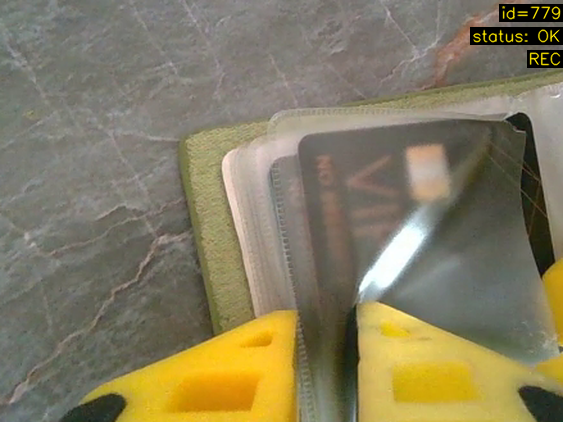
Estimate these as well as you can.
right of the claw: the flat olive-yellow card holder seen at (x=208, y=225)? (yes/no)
no
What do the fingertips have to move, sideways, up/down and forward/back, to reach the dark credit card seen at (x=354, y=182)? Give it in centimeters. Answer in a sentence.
Seen from the gripper's frame, the fingertips reach the dark credit card seen at (x=354, y=182) by moving 0.4 cm to the right, 2.0 cm up and 2.1 cm forward.
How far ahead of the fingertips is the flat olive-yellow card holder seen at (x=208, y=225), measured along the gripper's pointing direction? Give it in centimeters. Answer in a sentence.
Projected onto the approach axis, the distance from the fingertips to the flat olive-yellow card holder seen at (x=208, y=225) comes to 1.3 cm.
